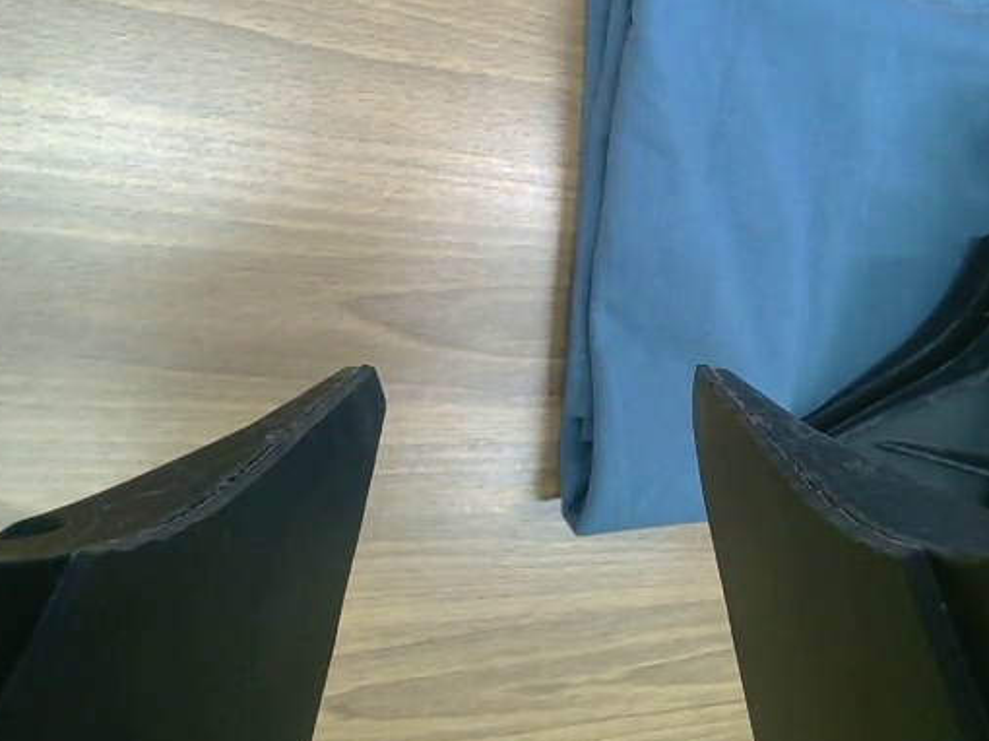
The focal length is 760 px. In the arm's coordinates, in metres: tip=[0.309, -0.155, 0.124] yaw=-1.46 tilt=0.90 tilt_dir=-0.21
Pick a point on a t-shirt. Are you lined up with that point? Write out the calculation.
T-shirt: pixel (799, 152)
Where the gripper would land, going straight down: (422, 333)
Gap right in the picture ≈ 0.133 m
Gap up in the picture ≈ 0.063 m
Picture right, in the arm's axes = (cos(yaw), sin(yaw)) = (cos(-1.46), sin(-1.46)) = (0.111, -0.994)
Picture up, in the arm's axes = (-sin(yaw), cos(yaw)) = (0.994, 0.111)
Move = gap right * picture right + gap up * picture up = 0.133 * (0.111, -0.994) + 0.063 * (0.994, 0.111) = (0.077, -0.125) m
New position = tip + move = (0.309, -0.155) + (0.077, -0.125) = (0.386, -0.280) m
Distance to move = sqrt(0.077^2 + (-0.125)^2) = 0.147 m
Lined up (within 0.02 m)? 0.147 >= 0.02, so no
